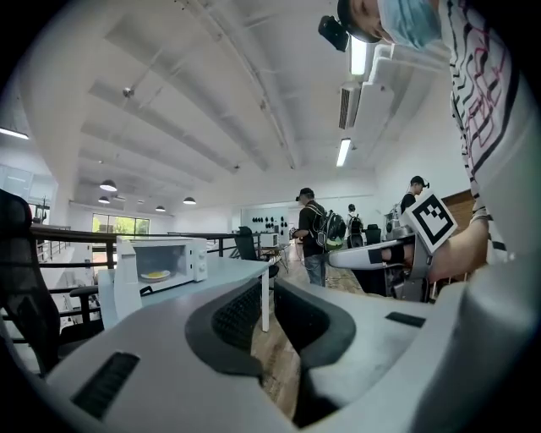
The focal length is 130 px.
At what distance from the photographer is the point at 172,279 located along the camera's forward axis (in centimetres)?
52.4

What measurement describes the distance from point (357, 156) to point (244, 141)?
11.995 feet

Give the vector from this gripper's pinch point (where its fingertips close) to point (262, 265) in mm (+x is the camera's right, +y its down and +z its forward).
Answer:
(-73, 399, 1001)

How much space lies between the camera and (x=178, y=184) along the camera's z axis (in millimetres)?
5211

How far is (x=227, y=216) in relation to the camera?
5.675m

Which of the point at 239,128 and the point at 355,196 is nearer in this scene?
the point at 239,128

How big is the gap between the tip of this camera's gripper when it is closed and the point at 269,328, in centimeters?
159.4

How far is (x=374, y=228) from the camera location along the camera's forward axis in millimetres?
3530

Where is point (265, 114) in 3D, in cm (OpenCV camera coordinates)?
(-9.4, -207.6, 220.3)

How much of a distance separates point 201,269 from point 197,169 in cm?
549.2

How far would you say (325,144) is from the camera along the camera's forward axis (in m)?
3.414

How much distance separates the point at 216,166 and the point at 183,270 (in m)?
5.152

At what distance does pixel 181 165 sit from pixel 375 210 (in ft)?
24.385

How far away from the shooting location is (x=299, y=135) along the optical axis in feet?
10.420

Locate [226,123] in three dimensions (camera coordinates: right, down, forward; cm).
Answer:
(-108.0, -229.6, 267.9)

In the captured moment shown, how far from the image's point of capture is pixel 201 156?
13.212 ft

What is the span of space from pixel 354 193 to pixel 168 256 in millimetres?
5111

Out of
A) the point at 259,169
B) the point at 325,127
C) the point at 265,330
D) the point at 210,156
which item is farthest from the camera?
the point at 259,169

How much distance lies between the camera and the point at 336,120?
244.0cm

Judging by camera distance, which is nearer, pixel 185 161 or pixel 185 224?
pixel 185 161

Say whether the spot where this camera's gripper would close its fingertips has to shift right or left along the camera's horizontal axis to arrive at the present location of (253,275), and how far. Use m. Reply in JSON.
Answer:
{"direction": "left", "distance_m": 0.129}

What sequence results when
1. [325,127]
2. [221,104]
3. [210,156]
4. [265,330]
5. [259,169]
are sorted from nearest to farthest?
[265,330] < [221,104] < [325,127] < [210,156] < [259,169]

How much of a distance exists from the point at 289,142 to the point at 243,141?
4.422 ft

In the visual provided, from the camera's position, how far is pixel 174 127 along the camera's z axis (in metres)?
2.535

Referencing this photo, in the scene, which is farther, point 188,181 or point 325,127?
point 188,181

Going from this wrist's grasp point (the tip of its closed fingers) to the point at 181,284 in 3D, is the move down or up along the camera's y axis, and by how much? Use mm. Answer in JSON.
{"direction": "down", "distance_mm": 327}

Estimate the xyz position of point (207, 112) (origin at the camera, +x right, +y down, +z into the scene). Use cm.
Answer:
(-134.5, -224.2, 215.8)
